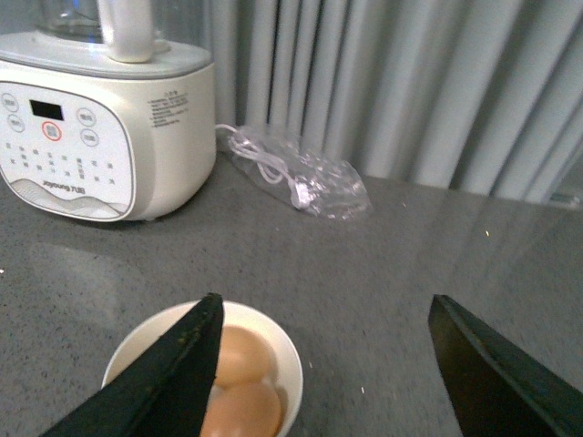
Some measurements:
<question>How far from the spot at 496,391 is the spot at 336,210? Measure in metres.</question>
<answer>About 0.416m, straight-line.</answer>
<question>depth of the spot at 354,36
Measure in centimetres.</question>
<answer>The depth is 49.8cm.</answer>
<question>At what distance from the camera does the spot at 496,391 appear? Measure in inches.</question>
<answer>The spot at 496,391 sits about 2.8in away.</answer>
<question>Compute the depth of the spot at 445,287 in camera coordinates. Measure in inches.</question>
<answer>Looks like 15.6in.</answer>
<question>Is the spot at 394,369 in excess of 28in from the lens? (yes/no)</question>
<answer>no</answer>
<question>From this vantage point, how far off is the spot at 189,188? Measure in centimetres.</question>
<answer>It's 42.5cm away.</answer>
